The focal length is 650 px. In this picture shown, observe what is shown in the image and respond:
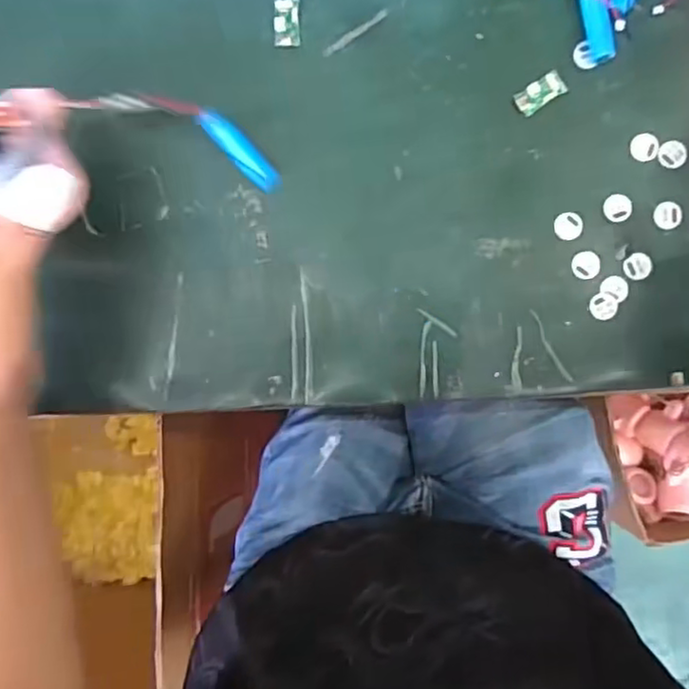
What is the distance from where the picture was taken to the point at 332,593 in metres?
0.44

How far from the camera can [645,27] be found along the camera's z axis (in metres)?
0.40

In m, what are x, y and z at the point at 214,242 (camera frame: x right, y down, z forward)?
(-0.083, -0.065, 0.415)

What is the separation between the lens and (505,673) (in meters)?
0.34

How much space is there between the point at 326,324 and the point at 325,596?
0.19m

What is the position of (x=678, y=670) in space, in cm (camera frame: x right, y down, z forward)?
(57.6, 56.3, 110.4)

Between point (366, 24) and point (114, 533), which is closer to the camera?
point (366, 24)

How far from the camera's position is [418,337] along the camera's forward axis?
41.1 cm

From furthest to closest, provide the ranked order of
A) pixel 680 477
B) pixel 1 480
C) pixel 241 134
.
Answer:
pixel 680 477 → pixel 241 134 → pixel 1 480

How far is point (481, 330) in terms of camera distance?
410 millimetres

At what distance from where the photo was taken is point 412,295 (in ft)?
1.35

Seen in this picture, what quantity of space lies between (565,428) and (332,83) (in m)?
0.30

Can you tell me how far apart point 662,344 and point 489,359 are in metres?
0.11

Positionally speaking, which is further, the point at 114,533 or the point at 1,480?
the point at 114,533

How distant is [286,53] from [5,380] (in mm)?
253

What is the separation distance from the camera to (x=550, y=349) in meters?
0.41

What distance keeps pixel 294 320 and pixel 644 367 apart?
0.22 meters

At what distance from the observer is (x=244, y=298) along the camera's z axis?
41.6cm

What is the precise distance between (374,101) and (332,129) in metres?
0.03

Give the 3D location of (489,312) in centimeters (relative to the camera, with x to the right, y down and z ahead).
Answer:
(9.1, -2.0, 41.0)

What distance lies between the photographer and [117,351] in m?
0.46

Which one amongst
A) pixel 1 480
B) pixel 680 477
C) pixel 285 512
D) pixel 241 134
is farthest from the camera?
pixel 680 477

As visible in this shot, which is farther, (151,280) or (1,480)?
(151,280)
